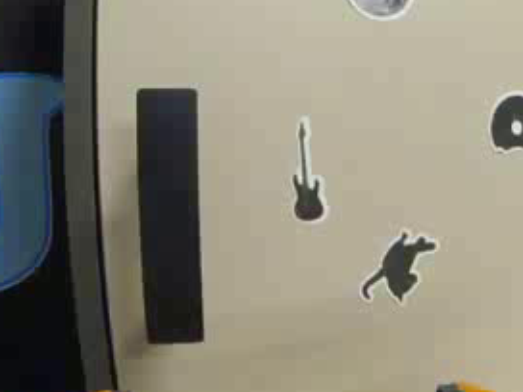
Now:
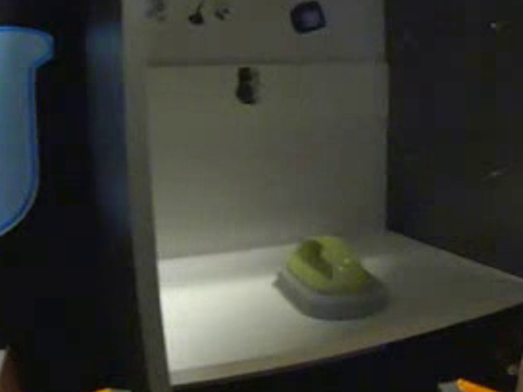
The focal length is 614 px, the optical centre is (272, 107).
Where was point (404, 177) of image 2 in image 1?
hidden
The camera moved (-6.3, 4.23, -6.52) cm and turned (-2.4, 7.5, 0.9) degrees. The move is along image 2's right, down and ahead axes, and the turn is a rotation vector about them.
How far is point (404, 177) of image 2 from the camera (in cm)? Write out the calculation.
Match in image 1: hidden, so can't triangulate
Depth ≈ 76.9 cm
